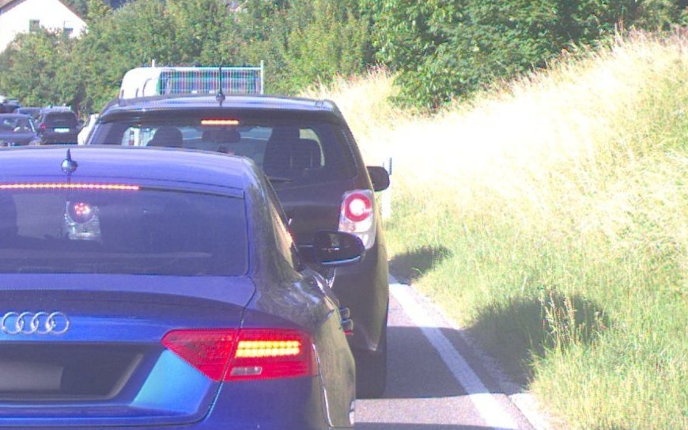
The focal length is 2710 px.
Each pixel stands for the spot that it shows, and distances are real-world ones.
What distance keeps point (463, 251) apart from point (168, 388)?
64.2ft

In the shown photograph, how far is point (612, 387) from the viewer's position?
13410 mm

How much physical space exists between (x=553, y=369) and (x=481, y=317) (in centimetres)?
482

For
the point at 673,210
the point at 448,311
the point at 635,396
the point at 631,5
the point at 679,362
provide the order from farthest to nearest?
1. the point at 631,5
2. the point at 673,210
3. the point at 448,311
4. the point at 679,362
5. the point at 635,396

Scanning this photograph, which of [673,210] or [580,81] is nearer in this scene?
[673,210]

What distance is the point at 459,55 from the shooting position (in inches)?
2623

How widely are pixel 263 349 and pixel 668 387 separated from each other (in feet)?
19.2

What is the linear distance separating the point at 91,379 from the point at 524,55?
5053 cm

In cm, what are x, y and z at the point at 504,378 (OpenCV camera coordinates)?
(94, 94, 1587)

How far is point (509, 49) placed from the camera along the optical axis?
59.7 meters

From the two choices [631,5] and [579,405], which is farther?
[631,5]

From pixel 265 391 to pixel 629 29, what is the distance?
169 feet

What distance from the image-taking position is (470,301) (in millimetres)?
21628

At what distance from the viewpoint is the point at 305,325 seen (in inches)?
301

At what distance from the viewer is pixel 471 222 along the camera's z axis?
102ft

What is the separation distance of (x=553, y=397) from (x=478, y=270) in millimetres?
9053

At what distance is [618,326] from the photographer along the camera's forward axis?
53.8 ft

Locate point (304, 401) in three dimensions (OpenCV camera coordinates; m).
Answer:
(-0.11, 0.52, 7.64)

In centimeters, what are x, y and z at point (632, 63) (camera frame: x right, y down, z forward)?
(538, -280, 5049)

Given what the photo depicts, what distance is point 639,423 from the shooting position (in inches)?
473

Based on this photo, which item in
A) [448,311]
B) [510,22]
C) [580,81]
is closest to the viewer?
[448,311]

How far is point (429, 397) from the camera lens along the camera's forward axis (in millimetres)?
14723
